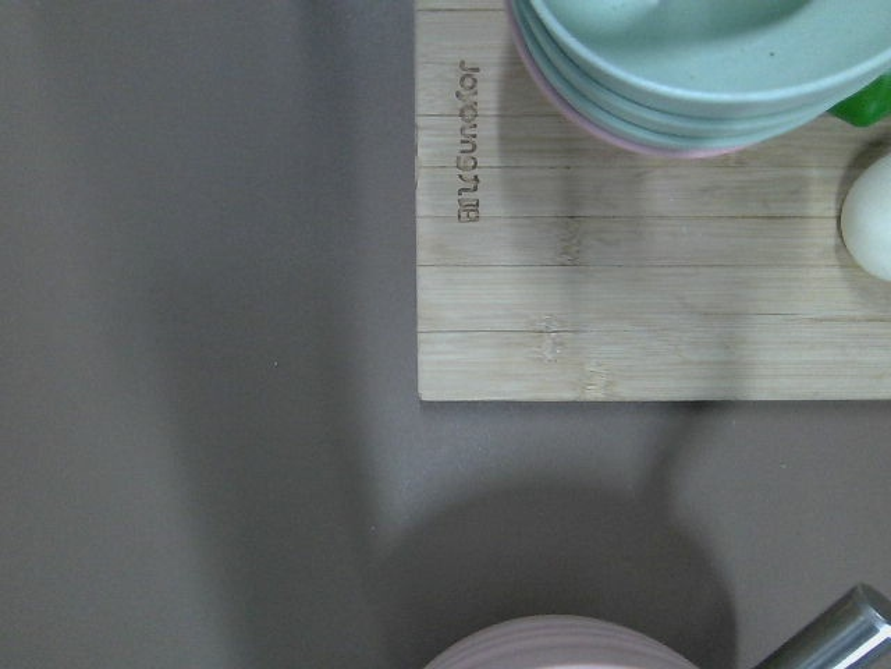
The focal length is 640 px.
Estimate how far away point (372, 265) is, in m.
0.309
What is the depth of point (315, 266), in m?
0.309
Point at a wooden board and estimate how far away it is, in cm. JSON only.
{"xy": [614, 275], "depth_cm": 29.7}
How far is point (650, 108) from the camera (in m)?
0.194
